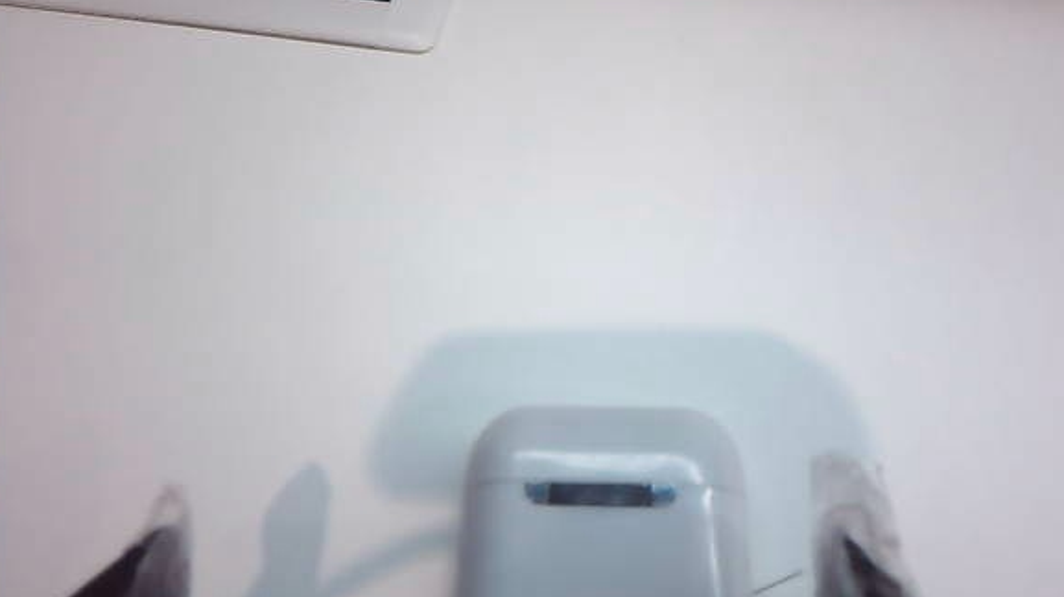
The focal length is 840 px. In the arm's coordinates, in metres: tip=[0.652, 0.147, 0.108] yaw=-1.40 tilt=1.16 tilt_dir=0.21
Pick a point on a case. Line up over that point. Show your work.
Case: pixel (602, 542)
Where the gripper would land: (527, 590)
Gap right in the picture ≈ 0.010 m
Gap up in the picture ≈ 0.006 m
Picture right, in the arm's axes = (cos(yaw), sin(yaw)) = (cos(-1.40), sin(-1.40)) = (0.170, -0.985)
Picture up, in the arm's axes = (-sin(yaw), cos(yaw)) = (0.985, 0.170)
Move = gap right * picture right + gap up * picture up = 0.010 * (0.170, -0.985) + 0.006 * (0.985, 0.170) = (0.008, -0.009) m
Goal = tip + move = (0.652, 0.147) + (0.008, -0.009) = (0.660, 0.138) m
Length of the move = sqrt(0.008^2 + (-0.009)^2) = 0.012 m
Already lined up (within 0.02 m)? 0.012 < 0.02, so yes
